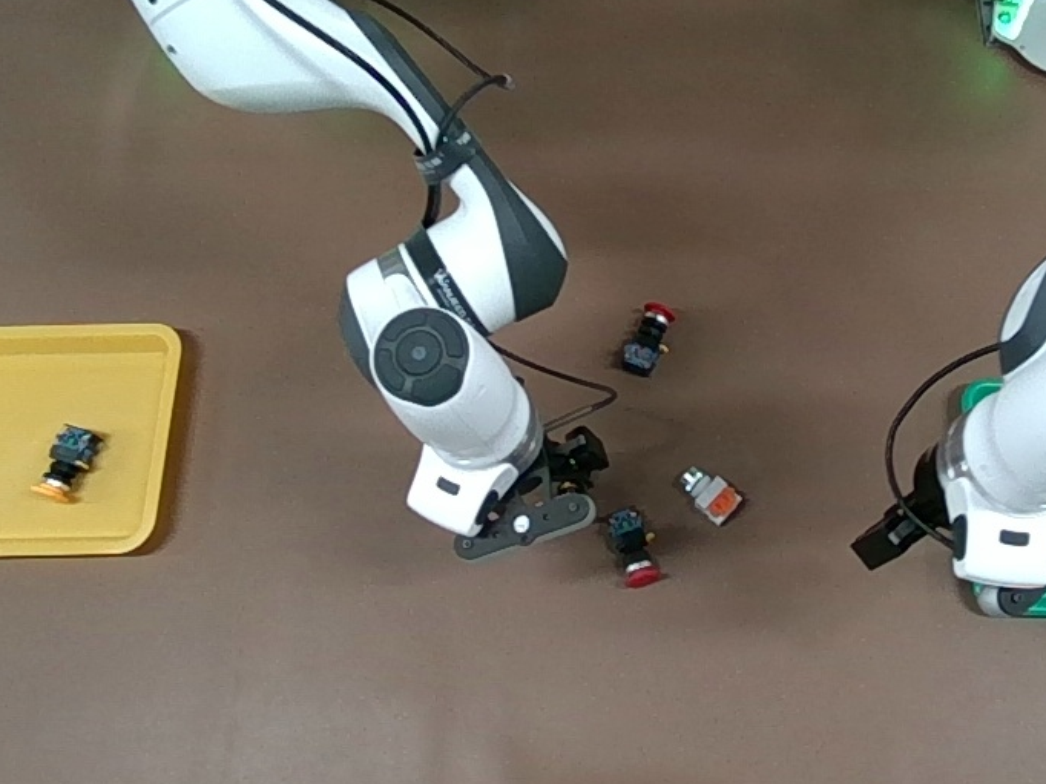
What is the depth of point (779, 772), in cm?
98.6
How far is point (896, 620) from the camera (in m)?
1.033
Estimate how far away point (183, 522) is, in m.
1.089
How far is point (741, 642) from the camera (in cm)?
103.0
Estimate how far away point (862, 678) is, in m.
1.014
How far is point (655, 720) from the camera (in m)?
1.005
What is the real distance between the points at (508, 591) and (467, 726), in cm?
13.9
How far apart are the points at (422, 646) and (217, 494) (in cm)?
28.9
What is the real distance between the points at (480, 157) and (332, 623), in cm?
55.4
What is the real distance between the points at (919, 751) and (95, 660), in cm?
84.7
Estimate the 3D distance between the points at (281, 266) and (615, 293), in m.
0.402
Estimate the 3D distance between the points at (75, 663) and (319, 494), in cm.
29.3
